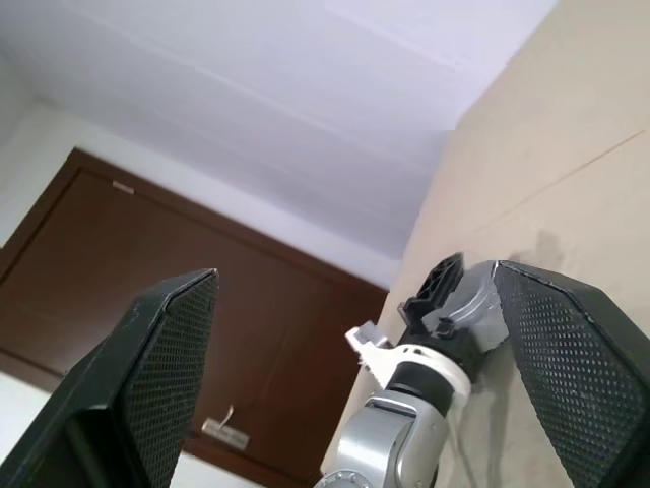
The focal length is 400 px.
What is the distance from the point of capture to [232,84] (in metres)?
1.036

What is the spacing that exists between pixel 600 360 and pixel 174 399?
7.3 cm

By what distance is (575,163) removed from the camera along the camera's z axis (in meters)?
0.371

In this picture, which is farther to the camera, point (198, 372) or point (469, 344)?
point (469, 344)

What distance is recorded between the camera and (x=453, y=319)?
1.025ft

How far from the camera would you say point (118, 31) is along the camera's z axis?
3.306 ft

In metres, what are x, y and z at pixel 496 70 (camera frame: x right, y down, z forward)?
(0.337, -0.331, 0.754)

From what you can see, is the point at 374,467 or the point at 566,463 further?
the point at 374,467

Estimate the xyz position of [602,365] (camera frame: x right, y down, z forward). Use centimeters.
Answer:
(4.6, 1.9, 6.4)

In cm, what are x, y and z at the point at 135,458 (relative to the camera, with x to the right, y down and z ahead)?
(-2.8, 3.2, 6.0)

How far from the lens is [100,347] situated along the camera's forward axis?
0.065 m

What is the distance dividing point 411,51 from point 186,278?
0.822m

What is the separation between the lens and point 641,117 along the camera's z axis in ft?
1.014

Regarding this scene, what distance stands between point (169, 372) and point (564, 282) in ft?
0.255

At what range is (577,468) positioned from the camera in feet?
0.229

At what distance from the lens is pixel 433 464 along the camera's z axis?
0.826 feet

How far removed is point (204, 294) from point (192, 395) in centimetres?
2.2

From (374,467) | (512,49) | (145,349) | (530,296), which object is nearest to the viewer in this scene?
(145,349)

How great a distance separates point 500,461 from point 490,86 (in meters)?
0.713

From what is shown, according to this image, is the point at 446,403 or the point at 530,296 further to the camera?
the point at 446,403

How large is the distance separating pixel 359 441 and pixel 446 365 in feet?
0.284

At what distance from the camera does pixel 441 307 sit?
12.82 inches

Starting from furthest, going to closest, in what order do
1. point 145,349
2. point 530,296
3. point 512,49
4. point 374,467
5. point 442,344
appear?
point 512,49 → point 442,344 → point 374,467 → point 530,296 → point 145,349
